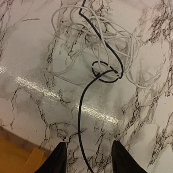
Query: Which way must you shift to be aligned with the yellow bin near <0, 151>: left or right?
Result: left
